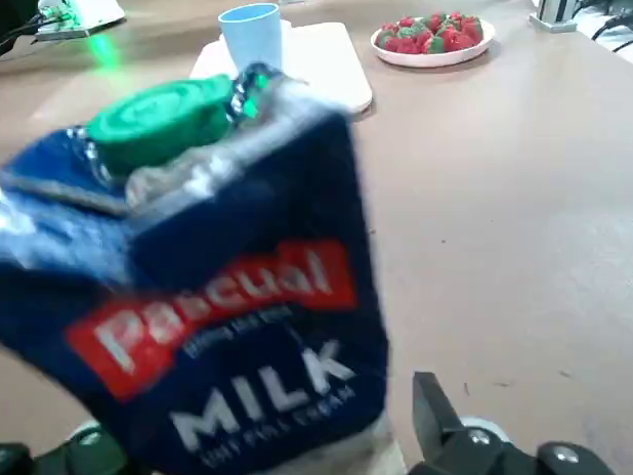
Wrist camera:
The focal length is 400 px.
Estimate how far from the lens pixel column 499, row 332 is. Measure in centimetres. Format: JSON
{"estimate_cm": 24.5}
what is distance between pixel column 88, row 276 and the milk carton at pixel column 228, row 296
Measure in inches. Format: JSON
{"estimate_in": 0.9}
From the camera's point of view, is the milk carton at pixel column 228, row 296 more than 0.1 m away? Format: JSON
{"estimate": false}
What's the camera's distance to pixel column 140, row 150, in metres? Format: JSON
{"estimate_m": 0.079}
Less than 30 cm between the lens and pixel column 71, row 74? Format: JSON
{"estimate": false}
